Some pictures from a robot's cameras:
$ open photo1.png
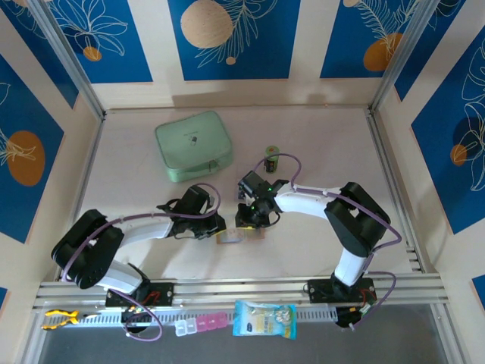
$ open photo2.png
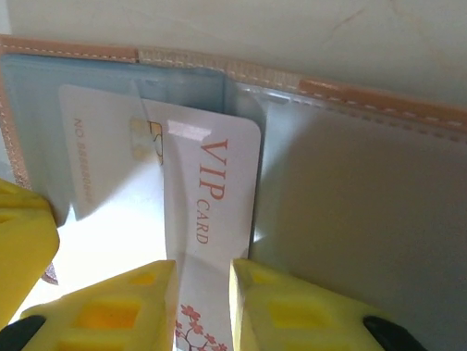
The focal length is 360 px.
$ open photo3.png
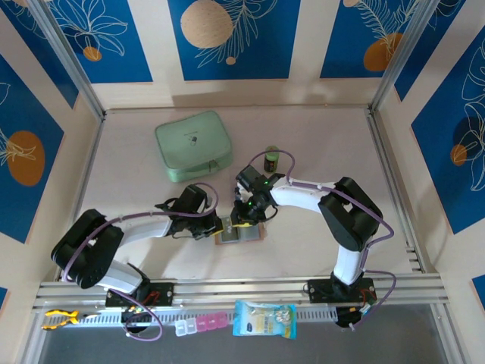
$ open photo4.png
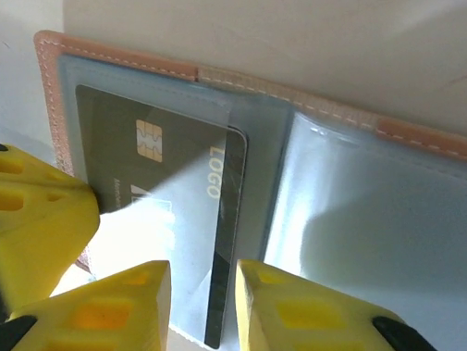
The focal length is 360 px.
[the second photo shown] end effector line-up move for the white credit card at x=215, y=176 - 0 centimeters to the right, 3 centimeters up
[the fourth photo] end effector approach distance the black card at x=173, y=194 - 2 centimeters
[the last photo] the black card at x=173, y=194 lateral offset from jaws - 1 centimeter to the left
